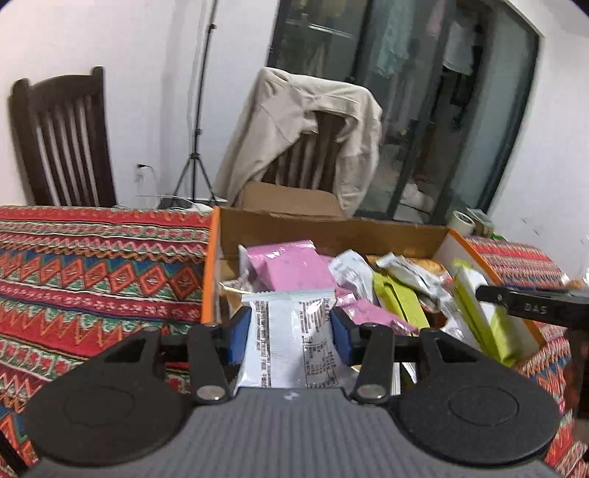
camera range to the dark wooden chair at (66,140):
0.493 meters
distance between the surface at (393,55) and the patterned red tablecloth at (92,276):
2.212 meters
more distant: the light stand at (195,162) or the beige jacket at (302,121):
The light stand
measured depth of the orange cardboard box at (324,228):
0.318 meters
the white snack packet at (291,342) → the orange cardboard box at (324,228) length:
0.204 meters
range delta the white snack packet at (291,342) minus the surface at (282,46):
-1.243 meters
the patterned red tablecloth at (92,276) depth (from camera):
0.248 meters
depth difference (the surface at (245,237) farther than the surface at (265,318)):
0.165 meters
